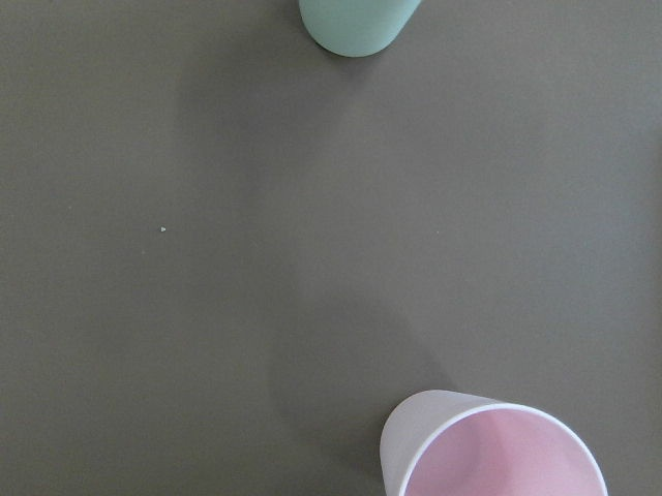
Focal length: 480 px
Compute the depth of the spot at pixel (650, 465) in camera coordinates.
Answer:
0.254 m
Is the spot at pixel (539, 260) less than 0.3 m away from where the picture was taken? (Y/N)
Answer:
Y
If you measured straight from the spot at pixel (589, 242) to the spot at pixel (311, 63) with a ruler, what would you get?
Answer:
0.180 m
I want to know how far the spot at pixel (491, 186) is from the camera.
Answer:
0.262 m
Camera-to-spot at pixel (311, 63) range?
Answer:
0.260 m
